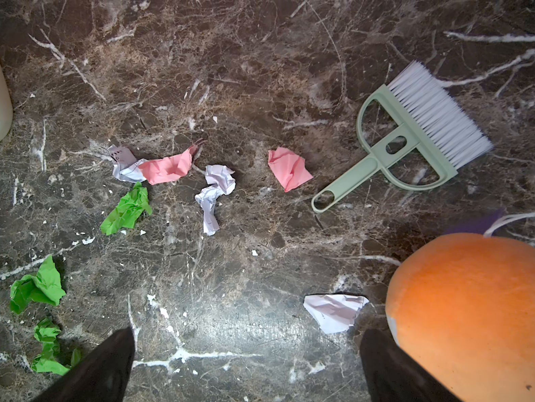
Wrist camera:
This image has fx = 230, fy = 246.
forward reach from the gripper tips to the pale green hand brush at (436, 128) (mm) = 172
wrist image vertical delta from the gripper axis to the looped mint handle at (407, 129) (mm; count up as positive) = 53
wrist image vertical delta from the gripper axis to the pale green hand brush (mm; positive means up) = 55
forward reach from the gripper tips to the looped mint handle at (407, 129) (mm) = 177
the pale green hand brush left-right offset relative to the gripper (mm; positive means left) = -191
